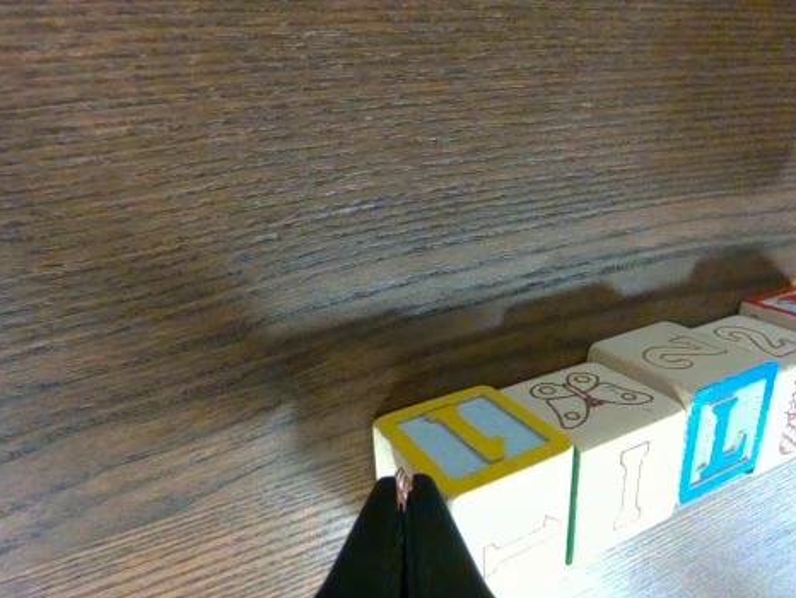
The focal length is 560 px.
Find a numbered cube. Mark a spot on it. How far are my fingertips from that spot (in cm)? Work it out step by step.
Where the fingertips would meet: pixel (403, 505), depth: about 9.5 cm
Numbered cube: pixel (713, 376), depth: about 12.2 cm
Ahead = object depth - fingertip depth = 12.2 - 9.5 = 2.7 cm
Right of the fingertips: about 6.8 cm
Down from the fingertips: about -1.9 cm
Distance = sqrt(ahead^2 + right^2 + down^2) = sqrt(2.7^2 + 6.8^2 + (-1.9)^2) = 7.6 cm
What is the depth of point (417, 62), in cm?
10.1
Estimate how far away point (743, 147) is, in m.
0.149
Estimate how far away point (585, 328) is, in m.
0.139
